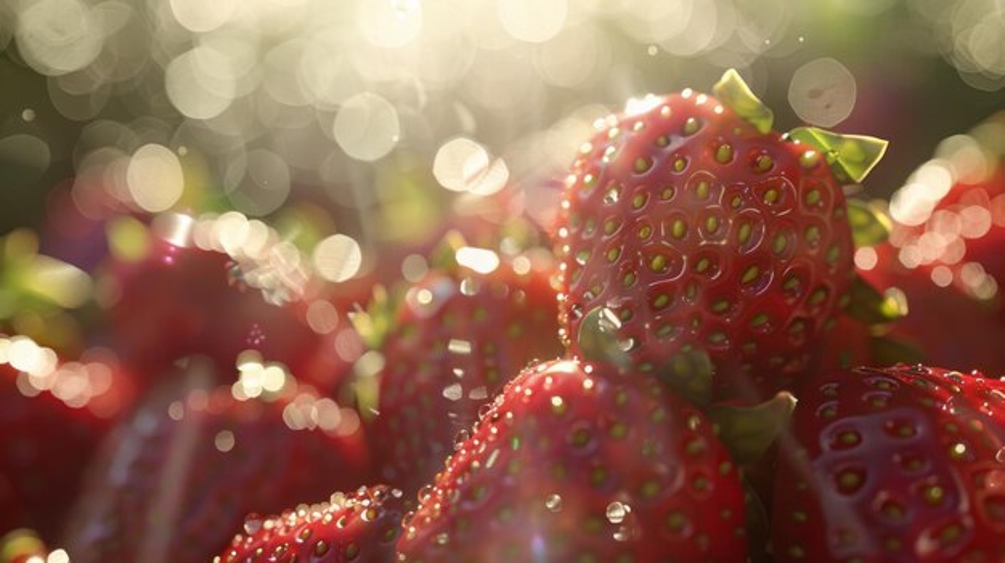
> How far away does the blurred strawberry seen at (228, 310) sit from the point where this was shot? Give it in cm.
25.2 centimetres
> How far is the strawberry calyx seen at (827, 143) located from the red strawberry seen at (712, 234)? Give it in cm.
2.1 centimetres
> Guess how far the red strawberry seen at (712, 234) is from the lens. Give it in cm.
17.7 centimetres
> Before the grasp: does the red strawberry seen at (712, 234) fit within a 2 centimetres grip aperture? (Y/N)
N
